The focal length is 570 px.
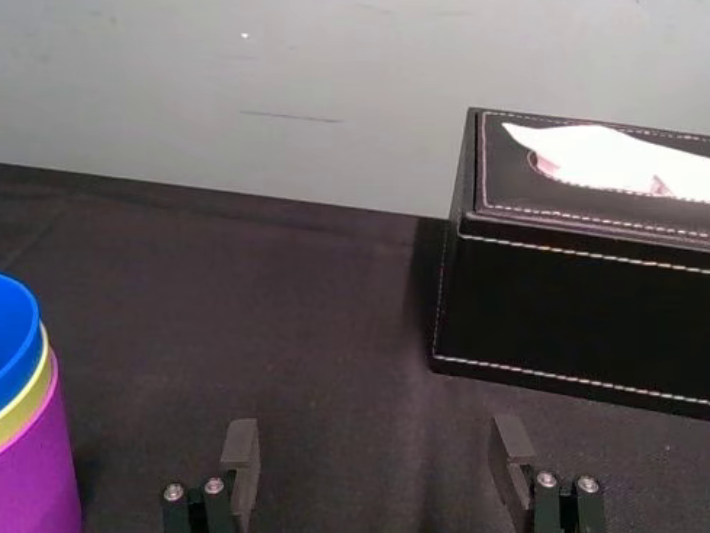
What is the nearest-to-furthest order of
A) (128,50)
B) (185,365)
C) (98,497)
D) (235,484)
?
(235,484), (98,497), (185,365), (128,50)

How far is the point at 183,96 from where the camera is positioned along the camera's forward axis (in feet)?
2.202

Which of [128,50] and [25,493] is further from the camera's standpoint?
[128,50]

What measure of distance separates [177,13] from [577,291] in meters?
0.547

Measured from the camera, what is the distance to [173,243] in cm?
37.2

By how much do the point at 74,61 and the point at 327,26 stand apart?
1.036 feet

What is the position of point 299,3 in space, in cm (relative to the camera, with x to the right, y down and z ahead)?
(-5.8, -27.5, 58.7)

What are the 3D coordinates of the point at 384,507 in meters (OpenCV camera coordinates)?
(0.012, 0.099, 0.237)

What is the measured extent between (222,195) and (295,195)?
0.306m

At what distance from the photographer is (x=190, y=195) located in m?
0.420

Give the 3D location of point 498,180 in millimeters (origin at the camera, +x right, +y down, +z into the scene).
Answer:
(66, -40, 265)

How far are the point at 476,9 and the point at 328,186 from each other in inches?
10.40

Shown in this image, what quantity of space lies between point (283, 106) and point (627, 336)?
496mm

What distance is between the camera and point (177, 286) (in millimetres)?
338

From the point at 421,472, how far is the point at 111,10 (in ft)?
2.007

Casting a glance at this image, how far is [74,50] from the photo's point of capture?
25.91 inches

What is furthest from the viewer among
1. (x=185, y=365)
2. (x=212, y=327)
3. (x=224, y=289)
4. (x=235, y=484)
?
(x=224, y=289)

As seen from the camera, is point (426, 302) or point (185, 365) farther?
point (426, 302)

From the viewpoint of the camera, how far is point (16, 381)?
15.2 cm

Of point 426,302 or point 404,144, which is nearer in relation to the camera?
point 426,302

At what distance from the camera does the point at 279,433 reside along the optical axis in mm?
262

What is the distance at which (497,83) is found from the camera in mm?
601

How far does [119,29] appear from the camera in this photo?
63.5 cm
